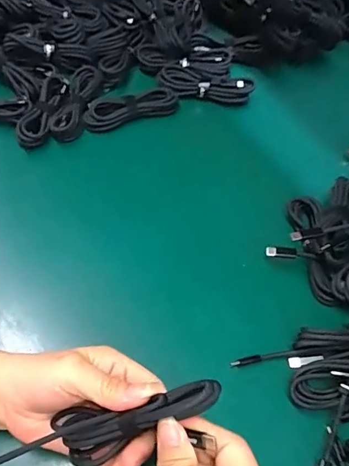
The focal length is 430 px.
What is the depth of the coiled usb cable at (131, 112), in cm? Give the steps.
Edges: (84, 121), (176, 96)
Physical span ≈ 11.1 cm
Span in the image = sqrt((176 - 84)^2 + (121 - 96)^2) = 95 px
Depth = focal length * physical span / span in the image = 430 * 11.1 / 95 = 50.2 cm
